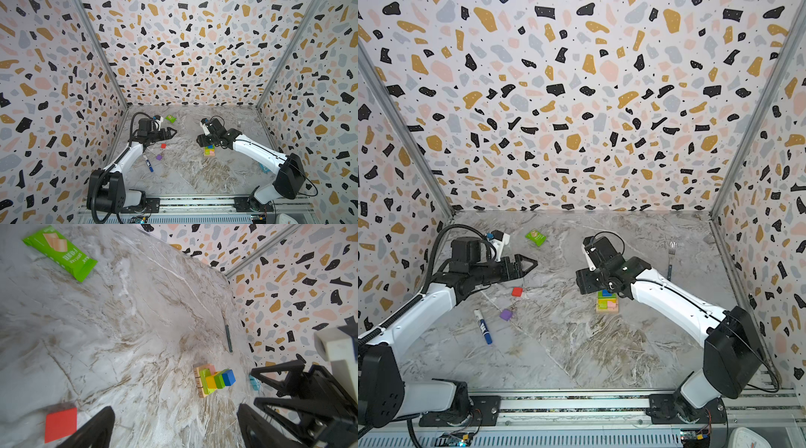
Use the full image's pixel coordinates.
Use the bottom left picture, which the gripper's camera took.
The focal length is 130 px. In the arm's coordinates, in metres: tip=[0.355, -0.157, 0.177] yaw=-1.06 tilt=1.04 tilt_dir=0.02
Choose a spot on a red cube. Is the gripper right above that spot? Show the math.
Red cube: at (60, 425)
Spot straight below the gripper: (113, 406)
Gap right in the image: about -0.064 m
Gap up in the image: about -0.017 m
Image right, in the arm's axes = (cos(yaw), sin(yaw)) = (cos(-1.06), sin(-1.06)) = (0.489, -0.872)
Image up, in the arm's axes = (-sin(yaw), cos(yaw)) = (0.872, 0.489)
Move = gap right * image right + gap up * image up = -0.064 * (0.489, -0.872) + (-0.017) * (0.872, 0.489) = (-0.046, 0.047) m
Goal = tip + move = (0.355, -0.157) + (-0.046, 0.047) = (0.309, -0.110) m
Length of the move = sqrt((-0.046)^2 + 0.047^2) = 0.066 m
Lined up (within 0.02 m)? 0.066 >= 0.02, so no
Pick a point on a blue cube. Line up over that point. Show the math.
Blue cube: at (228, 377)
Spot straight below the gripper: (113, 406)
Gap right in the image: about 0.228 m
Gap up in the image: about 0.053 m
Image right, in the arm's axes = (cos(yaw), sin(yaw)) = (cos(-1.06), sin(-1.06)) = (0.489, -0.872)
Image up, in the arm's axes = (-sin(yaw), cos(yaw)) = (0.872, 0.489)
Move = gap right * image right + gap up * image up = 0.228 * (0.489, -0.872) + 0.053 * (0.872, 0.489) = (0.158, -0.173) m
Goal = tip + move = (0.355, -0.157) + (0.158, -0.173) = (0.513, -0.330) m
Length of the move = sqrt(0.158^2 + (-0.173)^2) = 0.234 m
Lined up before the move (within 0.02 m)? 0.234 >= 0.02, so no
